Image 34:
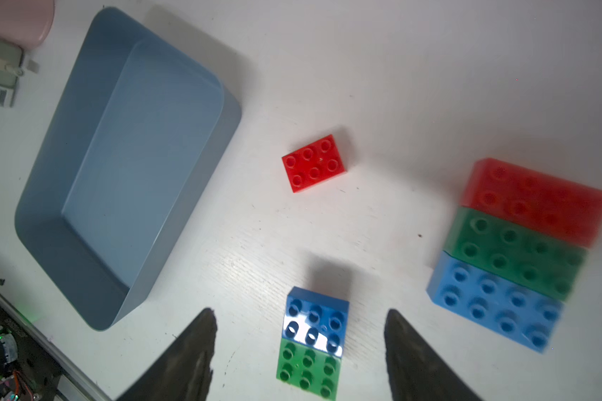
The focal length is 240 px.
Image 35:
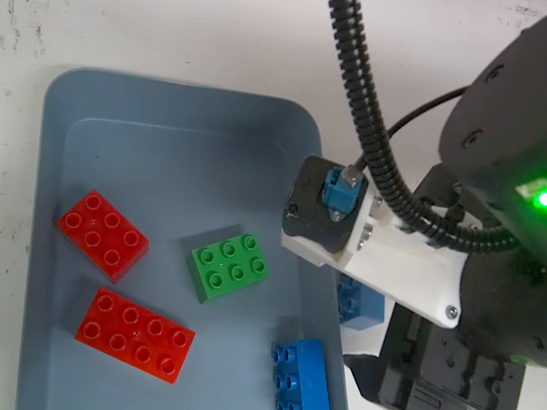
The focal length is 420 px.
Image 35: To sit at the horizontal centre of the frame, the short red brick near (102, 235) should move right.
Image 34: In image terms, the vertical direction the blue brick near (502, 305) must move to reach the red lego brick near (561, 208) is up.
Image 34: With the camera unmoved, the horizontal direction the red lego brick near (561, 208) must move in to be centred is left.
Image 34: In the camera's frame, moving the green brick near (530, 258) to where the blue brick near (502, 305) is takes 0.5 inches to the left, 1.1 inches down and 0.2 inches forward.
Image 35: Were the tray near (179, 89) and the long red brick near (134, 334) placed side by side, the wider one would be the tray.
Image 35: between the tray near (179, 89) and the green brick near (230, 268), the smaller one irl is the green brick.
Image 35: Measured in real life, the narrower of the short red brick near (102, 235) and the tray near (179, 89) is the short red brick.
